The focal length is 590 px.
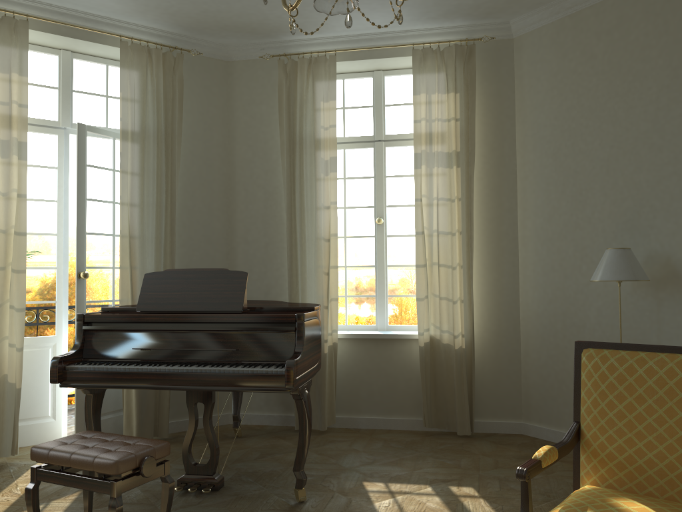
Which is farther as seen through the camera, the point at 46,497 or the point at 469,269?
the point at 469,269

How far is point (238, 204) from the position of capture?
5.68m

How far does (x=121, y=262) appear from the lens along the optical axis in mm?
4943

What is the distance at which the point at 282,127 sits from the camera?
545 cm

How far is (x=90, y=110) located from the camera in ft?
17.4

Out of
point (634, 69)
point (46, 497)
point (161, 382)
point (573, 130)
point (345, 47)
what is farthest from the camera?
point (345, 47)

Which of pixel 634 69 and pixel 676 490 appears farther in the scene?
pixel 634 69

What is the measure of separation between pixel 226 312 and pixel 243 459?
143 cm

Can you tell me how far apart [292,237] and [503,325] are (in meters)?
2.04

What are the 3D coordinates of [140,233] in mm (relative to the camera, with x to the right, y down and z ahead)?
(-1695, -189, 5002)

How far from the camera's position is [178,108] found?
5.27 m

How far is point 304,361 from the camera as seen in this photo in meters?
3.49

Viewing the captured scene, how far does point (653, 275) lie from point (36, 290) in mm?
4880

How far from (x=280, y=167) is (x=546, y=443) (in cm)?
337

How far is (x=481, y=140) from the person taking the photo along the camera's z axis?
17.4 ft

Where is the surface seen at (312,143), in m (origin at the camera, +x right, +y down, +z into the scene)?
(-0.26, -1.03, 5.40)

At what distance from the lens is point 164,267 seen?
516 cm

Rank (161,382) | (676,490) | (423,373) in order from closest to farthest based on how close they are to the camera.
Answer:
1. (676,490)
2. (161,382)
3. (423,373)

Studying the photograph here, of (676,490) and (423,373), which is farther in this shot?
(423,373)

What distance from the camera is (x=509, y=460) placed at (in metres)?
4.39

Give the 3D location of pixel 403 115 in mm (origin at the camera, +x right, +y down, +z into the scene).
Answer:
(612, -1364, 5747)

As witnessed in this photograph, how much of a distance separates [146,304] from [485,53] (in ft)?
12.0

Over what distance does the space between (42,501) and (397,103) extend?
439cm
